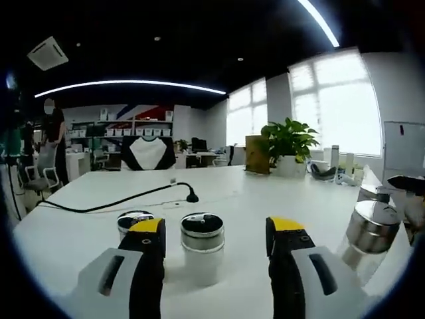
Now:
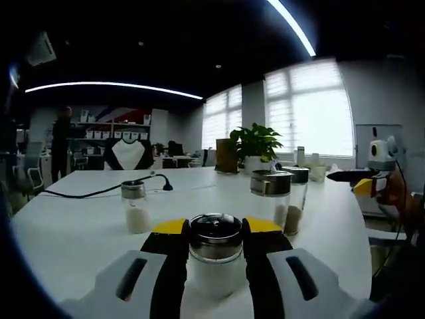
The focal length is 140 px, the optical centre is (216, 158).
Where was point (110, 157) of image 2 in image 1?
[128, 157]
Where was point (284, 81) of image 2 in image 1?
[309, 74]
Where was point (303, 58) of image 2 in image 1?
[326, 49]
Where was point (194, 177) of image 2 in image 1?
[222, 181]
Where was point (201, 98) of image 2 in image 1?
[224, 92]
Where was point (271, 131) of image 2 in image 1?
[306, 127]
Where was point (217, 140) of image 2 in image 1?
[246, 137]
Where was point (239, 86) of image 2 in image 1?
[263, 80]
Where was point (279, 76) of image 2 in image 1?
[304, 68]
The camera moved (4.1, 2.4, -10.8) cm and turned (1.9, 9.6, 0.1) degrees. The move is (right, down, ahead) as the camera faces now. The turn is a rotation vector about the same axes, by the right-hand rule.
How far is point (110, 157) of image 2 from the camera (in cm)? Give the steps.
Match in image 1: (128, 157)
Lens distortion: too large to triangulate
Depth ≈ 93.0 cm
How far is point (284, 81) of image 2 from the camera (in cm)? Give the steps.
Match in image 1: (309, 74)
Lens distortion: too large to triangulate
Depth ≈ 233.1 cm
